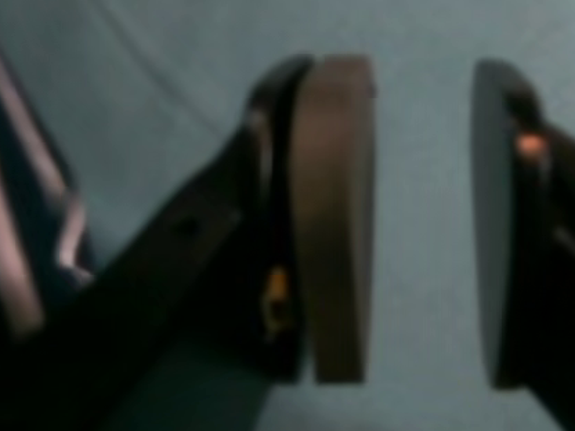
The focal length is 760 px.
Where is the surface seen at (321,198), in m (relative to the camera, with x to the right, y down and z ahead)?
(0.004, -0.002, 0.090)

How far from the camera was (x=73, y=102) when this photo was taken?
10.75 inches

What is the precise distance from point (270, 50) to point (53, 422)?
0.713 ft

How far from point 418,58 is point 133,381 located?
0.214 m

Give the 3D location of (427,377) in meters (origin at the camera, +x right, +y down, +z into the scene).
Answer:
(0.046, 0.052, 0.245)

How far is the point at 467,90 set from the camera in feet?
0.839

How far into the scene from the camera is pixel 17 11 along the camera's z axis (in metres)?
0.281

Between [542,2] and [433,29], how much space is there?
0.135 ft

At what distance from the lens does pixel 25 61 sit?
27.8 centimetres

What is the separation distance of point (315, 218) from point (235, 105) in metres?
0.180

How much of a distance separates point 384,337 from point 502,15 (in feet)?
0.392

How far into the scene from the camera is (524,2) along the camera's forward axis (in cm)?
25.8

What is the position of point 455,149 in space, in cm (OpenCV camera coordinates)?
(5.8, -2.3, 25.3)

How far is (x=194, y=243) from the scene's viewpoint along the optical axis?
0.264 ft

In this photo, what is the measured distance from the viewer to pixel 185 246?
3.15 inches

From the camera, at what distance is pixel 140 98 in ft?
0.885

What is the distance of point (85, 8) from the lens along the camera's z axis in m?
0.277
